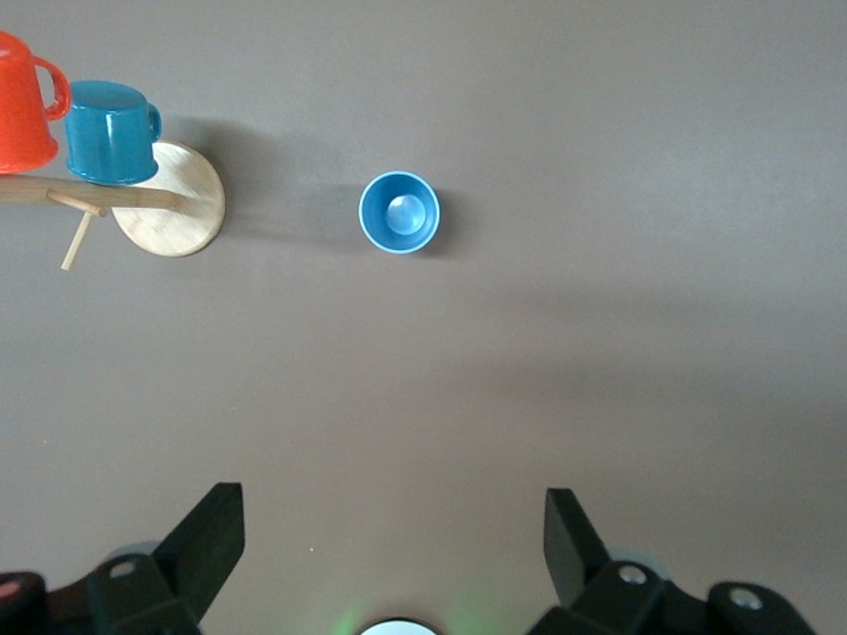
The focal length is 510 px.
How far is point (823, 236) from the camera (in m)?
0.60
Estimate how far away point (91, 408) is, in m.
0.66
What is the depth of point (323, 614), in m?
0.71
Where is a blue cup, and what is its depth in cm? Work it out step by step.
Location: (113, 128)
Opposite edges: (113, 82), (113, 184)
Apparent size = 184 - 82 = 102 px
True size ≈ 8.9 cm
Depth = focal length · true size / apparent size = 510 · 8.9 / 102 = 44.5 cm
